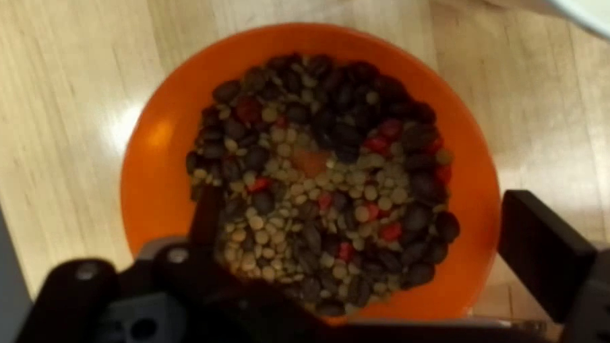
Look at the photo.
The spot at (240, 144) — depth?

7.2 inches

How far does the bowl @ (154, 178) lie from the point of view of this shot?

7.1 inches

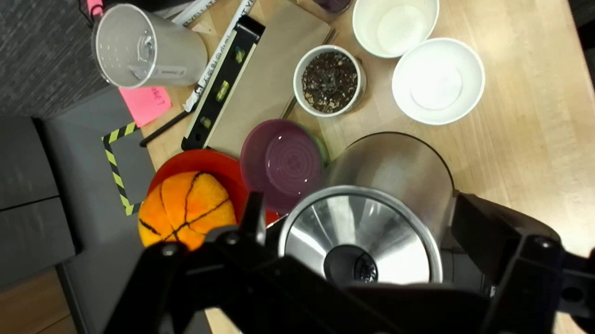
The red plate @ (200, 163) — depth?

20.4 inches

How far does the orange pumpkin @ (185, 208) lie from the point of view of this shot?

17.9 inches

